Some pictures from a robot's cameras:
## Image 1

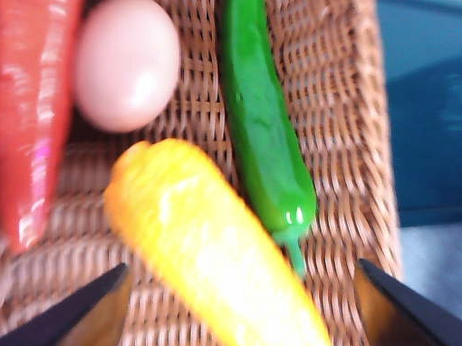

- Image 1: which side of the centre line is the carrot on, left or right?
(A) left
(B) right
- (A) left
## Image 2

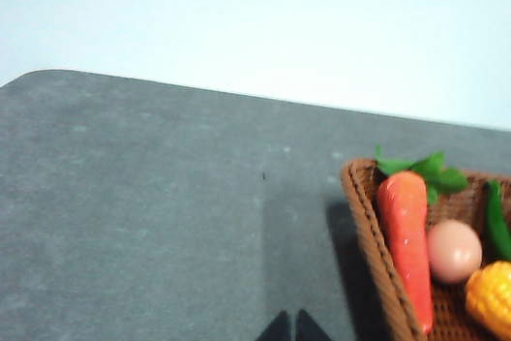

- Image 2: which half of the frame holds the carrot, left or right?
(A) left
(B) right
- (B) right
